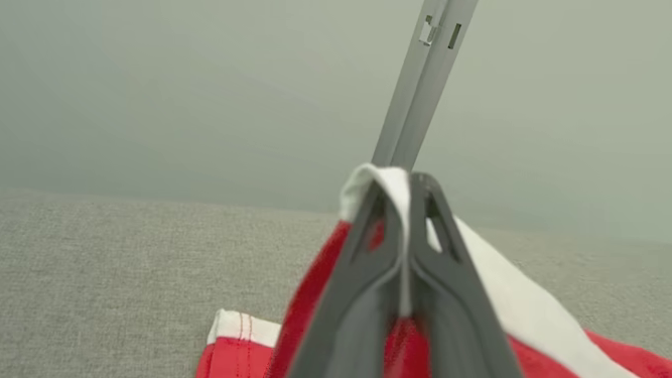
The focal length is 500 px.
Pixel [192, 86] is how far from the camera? 0.607 meters
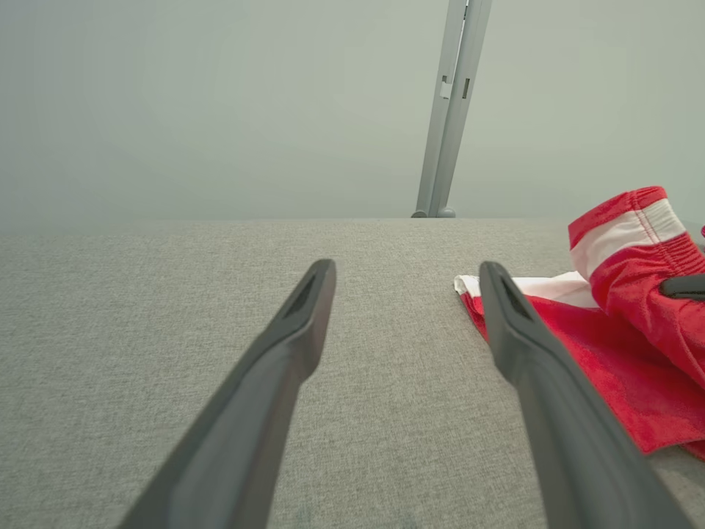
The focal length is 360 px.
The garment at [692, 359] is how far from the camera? 0.156 meters
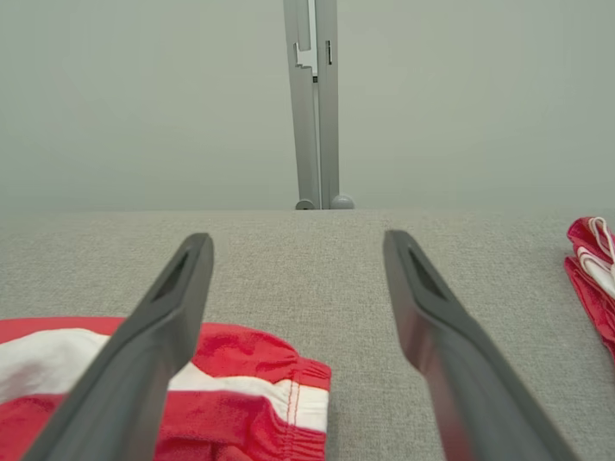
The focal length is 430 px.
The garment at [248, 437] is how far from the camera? 0.170 meters
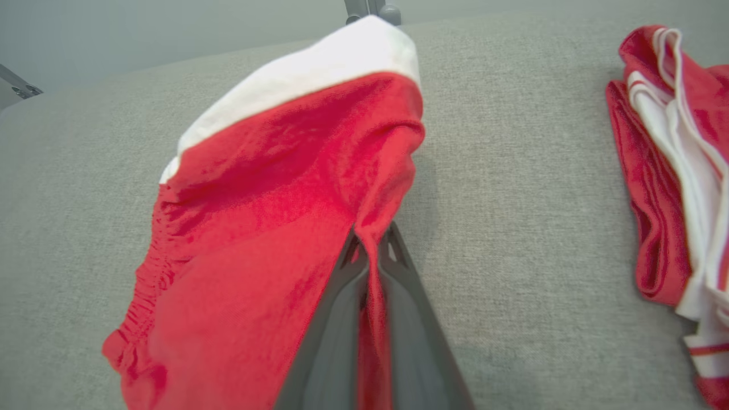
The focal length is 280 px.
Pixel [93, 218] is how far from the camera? 0.218 meters
